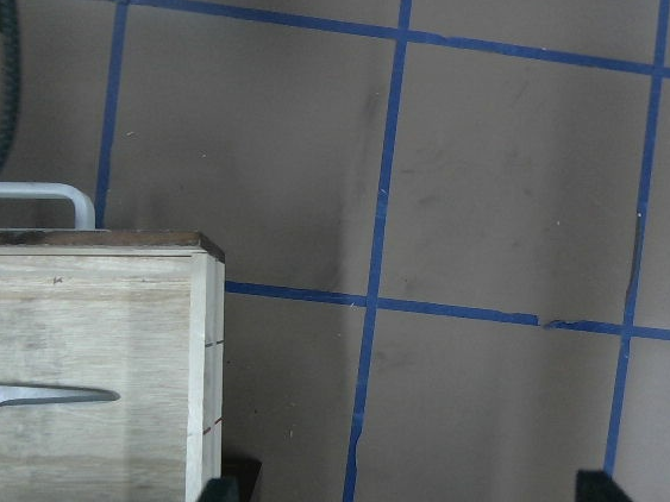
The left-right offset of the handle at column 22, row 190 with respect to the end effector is 22.3 cm to the left.
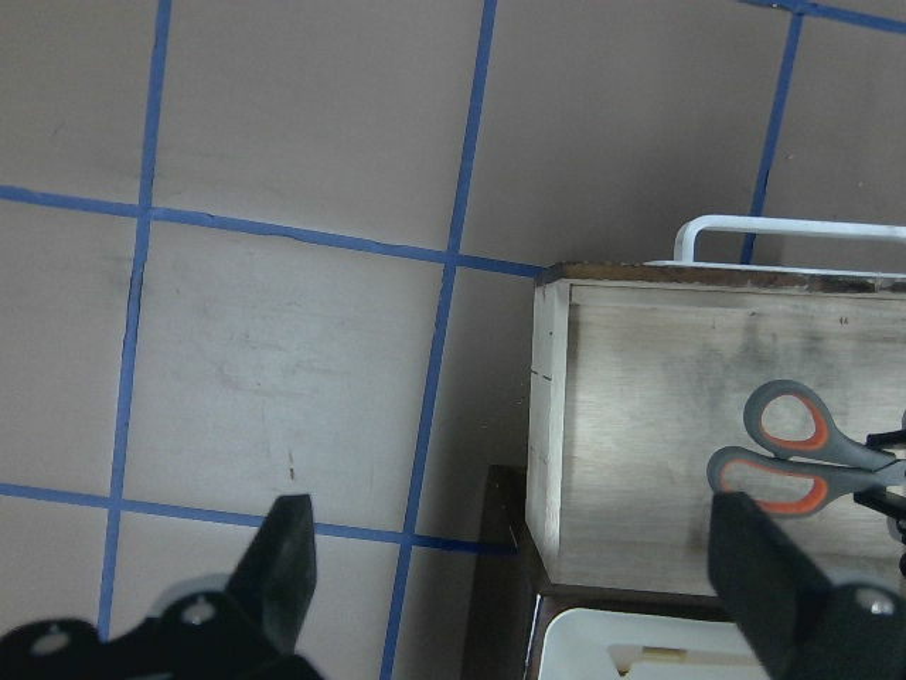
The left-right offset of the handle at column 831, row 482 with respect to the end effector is 19.4 cm to the right.
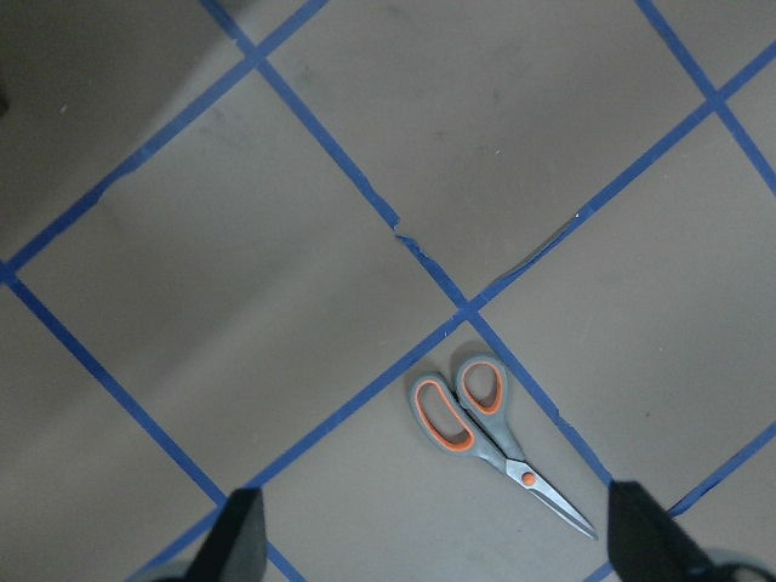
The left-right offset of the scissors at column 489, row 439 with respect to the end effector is 6.2 cm to the right.
